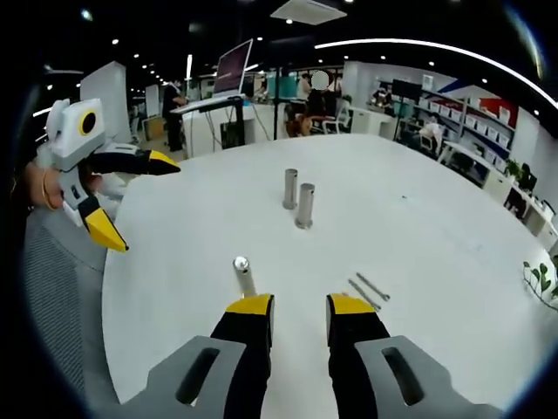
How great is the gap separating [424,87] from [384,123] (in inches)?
84.73

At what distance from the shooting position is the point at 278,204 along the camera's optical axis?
0.31 meters

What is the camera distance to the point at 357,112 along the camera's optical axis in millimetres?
2842

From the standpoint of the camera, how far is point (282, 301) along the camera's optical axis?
0.18 m

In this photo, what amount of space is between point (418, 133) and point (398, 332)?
4250 millimetres

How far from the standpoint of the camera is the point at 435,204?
34.6 centimetres

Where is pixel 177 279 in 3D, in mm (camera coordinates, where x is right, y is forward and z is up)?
(-136, 182, -80)

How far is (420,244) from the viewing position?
0.798 ft

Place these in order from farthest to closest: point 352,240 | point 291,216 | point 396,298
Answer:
point 291,216
point 352,240
point 396,298

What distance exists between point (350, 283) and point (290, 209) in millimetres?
157

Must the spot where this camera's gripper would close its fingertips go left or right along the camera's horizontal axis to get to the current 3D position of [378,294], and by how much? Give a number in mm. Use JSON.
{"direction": "right", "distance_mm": 97}

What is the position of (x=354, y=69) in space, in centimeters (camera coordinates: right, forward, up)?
(191.6, 407.8, 432.6)

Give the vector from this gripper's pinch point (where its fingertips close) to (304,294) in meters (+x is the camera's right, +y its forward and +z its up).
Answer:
(0.011, 0.058, -0.025)

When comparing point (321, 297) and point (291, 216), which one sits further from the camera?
point (291, 216)

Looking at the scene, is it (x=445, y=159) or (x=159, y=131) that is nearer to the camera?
(x=445, y=159)

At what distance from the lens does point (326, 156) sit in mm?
520

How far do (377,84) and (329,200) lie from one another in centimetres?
563.7

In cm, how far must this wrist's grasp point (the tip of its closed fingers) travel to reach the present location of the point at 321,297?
6.9

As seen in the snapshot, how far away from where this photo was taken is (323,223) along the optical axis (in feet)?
0.92

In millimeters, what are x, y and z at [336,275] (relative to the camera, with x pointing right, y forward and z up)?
(53, 204, -73)

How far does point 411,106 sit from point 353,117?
6.521 ft

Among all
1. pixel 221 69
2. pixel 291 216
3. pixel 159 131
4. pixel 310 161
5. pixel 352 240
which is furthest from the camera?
pixel 159 131

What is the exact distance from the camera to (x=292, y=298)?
7.04 inches

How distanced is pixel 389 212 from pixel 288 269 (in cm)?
22.1

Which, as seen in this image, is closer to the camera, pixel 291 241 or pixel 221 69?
pixel 291 241

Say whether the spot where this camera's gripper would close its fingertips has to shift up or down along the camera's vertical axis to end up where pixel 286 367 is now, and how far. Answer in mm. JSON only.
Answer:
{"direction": "down", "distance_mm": 73}

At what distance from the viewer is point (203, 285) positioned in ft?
0.60
